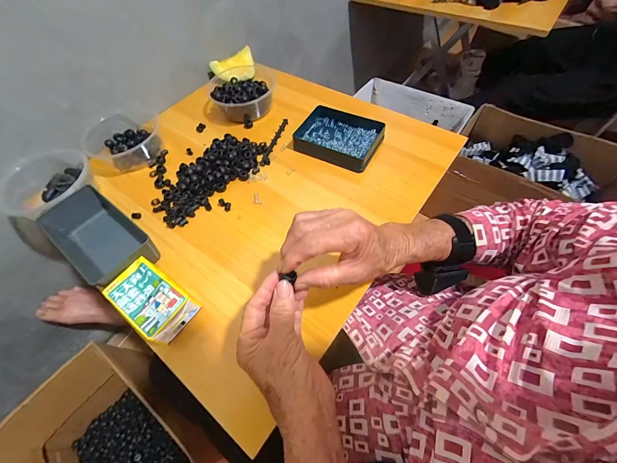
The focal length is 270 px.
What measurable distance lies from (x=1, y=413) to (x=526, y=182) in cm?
154.6

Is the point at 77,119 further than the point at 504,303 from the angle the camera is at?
Yes

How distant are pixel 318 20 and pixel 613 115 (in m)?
0.936

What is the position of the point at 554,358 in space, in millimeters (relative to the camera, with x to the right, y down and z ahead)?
(172, 88, 188)

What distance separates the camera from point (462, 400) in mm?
200

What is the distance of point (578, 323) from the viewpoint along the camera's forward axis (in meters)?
0.195

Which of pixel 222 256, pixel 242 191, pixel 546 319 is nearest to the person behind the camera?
pixel 546 319

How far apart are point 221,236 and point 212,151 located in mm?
187

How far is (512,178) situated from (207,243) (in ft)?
2.661

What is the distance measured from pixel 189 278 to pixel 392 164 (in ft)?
1.290

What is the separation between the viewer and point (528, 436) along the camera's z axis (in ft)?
0.581

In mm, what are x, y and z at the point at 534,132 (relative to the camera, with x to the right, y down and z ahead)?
(725, -318, 865)

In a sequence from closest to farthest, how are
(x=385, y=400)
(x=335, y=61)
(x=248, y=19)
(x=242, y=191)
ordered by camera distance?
1. (x=385, y=400)
2. (x=242, y=191)
3. (x=248, y=19)
4. (x=335, y=61)

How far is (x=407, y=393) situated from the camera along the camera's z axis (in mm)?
252

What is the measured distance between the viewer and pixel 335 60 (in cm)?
105.5

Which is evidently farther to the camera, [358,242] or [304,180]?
[304,180]

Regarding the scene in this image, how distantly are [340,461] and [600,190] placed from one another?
1.095m

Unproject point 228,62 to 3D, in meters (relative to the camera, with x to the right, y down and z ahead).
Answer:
(-0.192, -0.404, 0.648)

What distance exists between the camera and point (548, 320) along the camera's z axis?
7.99 inches

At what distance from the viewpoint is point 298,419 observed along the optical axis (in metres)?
0.208

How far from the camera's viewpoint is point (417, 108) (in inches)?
40.30

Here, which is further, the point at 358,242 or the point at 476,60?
the point at 476,60

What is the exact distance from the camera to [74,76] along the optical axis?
0.473 m
